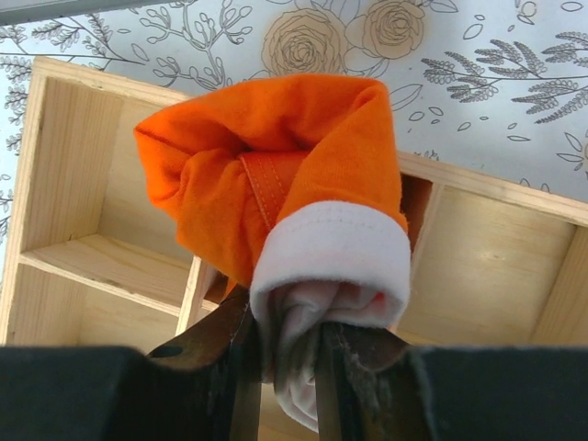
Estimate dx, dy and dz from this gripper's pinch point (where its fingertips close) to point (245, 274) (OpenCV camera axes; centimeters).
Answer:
(-1.1, -0.6, -4.4)

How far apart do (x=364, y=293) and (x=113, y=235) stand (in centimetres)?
16.4

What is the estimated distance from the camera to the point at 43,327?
0.607 feet

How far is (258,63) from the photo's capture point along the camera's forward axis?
188mm

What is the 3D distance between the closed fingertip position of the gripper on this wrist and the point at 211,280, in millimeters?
38

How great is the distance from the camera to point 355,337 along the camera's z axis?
0.081m

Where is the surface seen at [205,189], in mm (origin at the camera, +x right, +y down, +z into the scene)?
(-23, -8, 101)

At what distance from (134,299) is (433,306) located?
13.5cm

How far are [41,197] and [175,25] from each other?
101mm

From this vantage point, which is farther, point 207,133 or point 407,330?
point 407,330

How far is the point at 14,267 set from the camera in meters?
0.159

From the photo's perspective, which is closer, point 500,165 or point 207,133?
point 207,133

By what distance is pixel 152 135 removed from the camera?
0.349ft

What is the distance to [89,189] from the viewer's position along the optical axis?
0.627ft

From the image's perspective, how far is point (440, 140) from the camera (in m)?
0.181

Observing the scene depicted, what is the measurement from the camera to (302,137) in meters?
0.106

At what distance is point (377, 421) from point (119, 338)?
0.690ft

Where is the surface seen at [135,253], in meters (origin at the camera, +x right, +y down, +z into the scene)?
(-0.079, 0.016, 0.197)

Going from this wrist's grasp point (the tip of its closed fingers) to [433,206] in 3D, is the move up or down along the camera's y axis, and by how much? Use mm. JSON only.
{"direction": "up", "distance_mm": 25}

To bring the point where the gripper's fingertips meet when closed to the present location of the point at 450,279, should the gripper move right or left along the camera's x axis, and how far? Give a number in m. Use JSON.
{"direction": "right", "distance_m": 0.076}

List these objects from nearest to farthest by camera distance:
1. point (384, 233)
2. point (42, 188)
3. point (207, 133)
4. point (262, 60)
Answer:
point (384, 233) → point (207, 133) → point (42, 188) → point (262, 60)

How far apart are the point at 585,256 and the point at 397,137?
0.093m

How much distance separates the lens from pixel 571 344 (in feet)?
0.517

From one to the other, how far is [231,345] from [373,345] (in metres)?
0.027

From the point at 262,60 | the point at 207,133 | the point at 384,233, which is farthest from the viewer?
the point at 262,60

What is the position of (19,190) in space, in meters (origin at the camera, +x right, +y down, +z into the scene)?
(-0.108, -0.012, 0.154)

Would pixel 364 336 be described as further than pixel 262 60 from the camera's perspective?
No
